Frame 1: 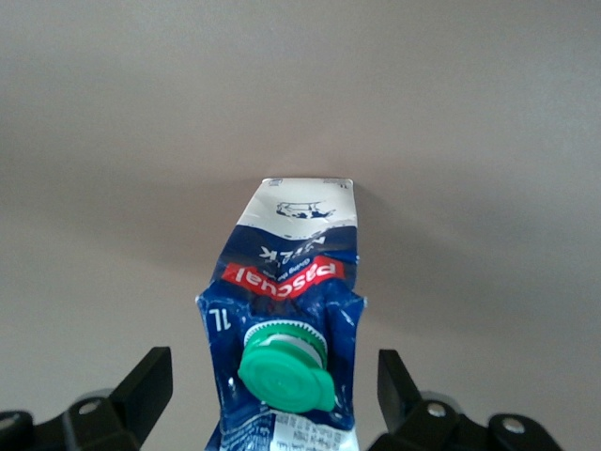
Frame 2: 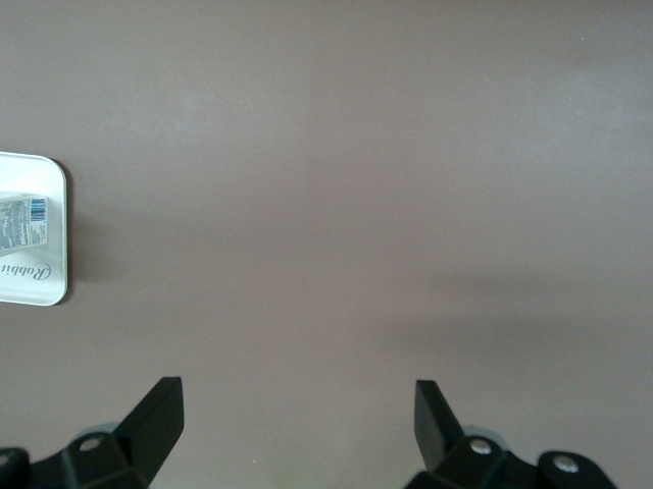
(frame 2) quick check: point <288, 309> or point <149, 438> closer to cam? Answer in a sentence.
It's point <149, 438>.
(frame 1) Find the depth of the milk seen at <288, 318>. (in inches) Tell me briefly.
Approximately 5.1 in.
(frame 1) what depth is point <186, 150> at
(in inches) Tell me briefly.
11.8 in, roughly.
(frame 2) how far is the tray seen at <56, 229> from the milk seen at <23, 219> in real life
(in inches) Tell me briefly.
Roughly 1.7 in in a straight line.
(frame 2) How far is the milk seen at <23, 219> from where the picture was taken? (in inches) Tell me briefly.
Depth: 20.9 in.
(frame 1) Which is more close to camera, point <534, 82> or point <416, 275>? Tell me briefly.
point <534, 82>
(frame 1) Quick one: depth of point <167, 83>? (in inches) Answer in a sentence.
I'd say 11.1 in.
